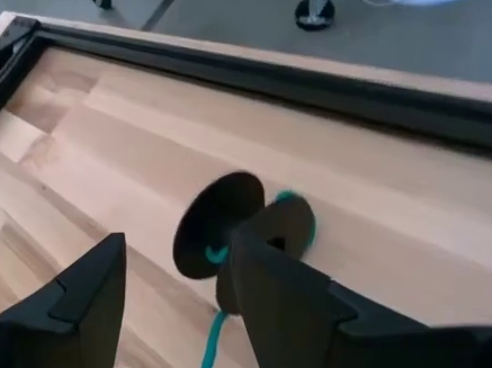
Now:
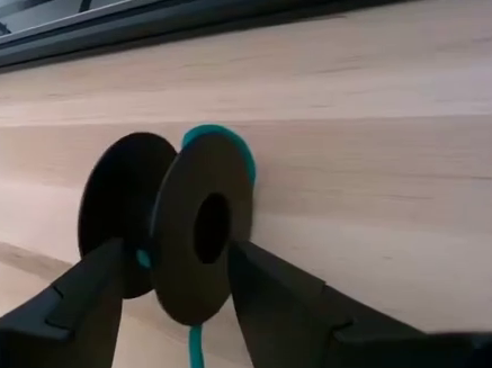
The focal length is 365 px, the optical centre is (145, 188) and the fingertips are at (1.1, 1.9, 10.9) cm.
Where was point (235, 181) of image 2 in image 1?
[297, 235]
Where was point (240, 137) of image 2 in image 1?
[311, 210]
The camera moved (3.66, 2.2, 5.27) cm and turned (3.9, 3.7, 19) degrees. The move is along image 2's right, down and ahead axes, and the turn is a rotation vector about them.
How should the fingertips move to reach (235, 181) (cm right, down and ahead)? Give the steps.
Same point in image 1: (297, 235)
Lens distortion: small
Without the rotation = (297, 235) rotated by (-3.9, -3.7, -19) degrees = (282, 211)
Shift in x = 282 - 235 = 47 px
Pixels from centre = 282 - 145 = 137 px
Depth = (focal length * move right - pixels from centre * move ahead) / shift = (365 * 3.66 - 137 * 5.27) / 47 = (1335.9 - 721.99) / 47 = 613.91 / 47 = 13.1 cm
Right of the camera = (x - centre x) * depth / focal length = (235 - 145) * 13.1 / 365 = 3.2 cm
Down from the camera = (y - centre y) * depth / focal length = (181 - 188) * 13.1 / 365 = -0.3 cm
Offset = (right, down, depth) - fingertips = (3.2, -0.3, 13.1) - (1.1, 1.9, 10.9) = (2.1, -2.2, 2.2) cm
Between the fingers? no
